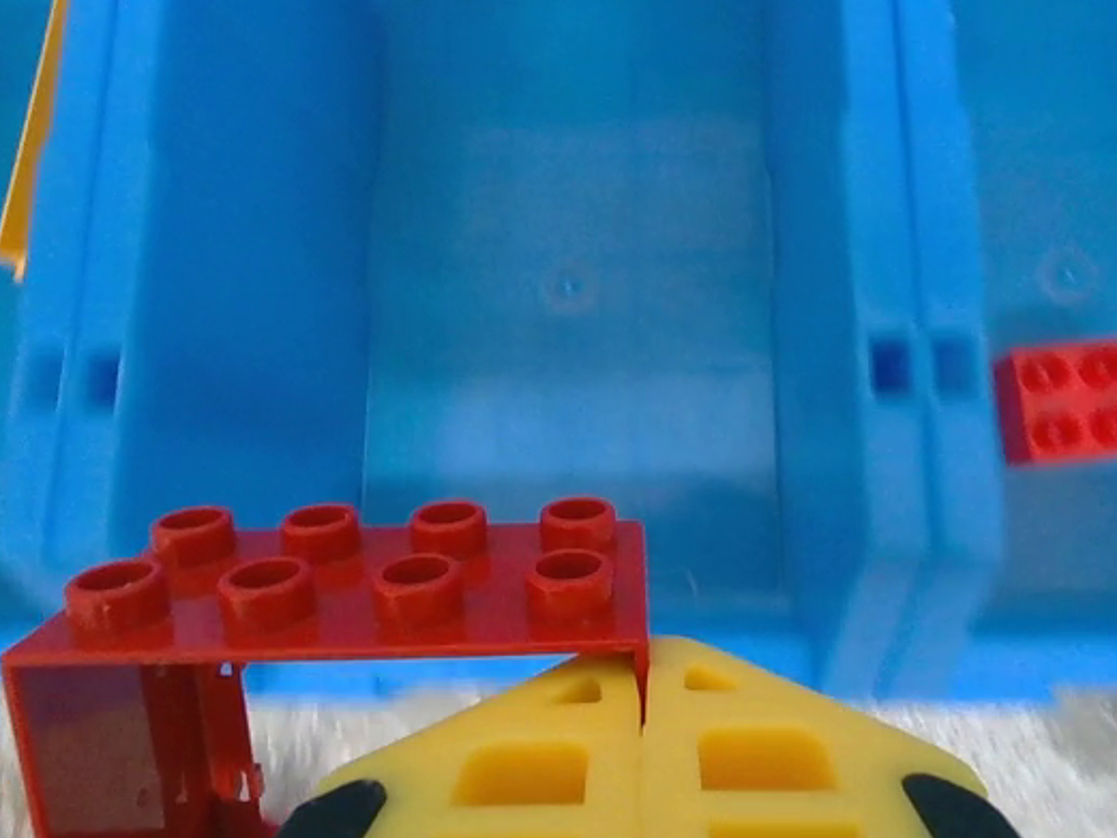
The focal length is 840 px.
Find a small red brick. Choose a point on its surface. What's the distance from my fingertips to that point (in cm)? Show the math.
Where the fingertips would meet: at (640, 686), depth ~ 9.3 cm
Small red brick: at (1070, 403), depth ~ 22.7 cm
Forward = object depth - fingertip depth = 22.7 - 9.3 = 13.4 cm
Right of the fingertips ~ 11.9 cm
Down from the fingertips ~ -2.6 cm
Distance = sqrt(forward**2 + right**2 + down**2) = sqrt(13.4**2 + 11.9**2 + (-2.6)**2) = 18.1 cm
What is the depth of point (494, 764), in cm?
7.1
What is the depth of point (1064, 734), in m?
0.231
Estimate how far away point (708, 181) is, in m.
0.264
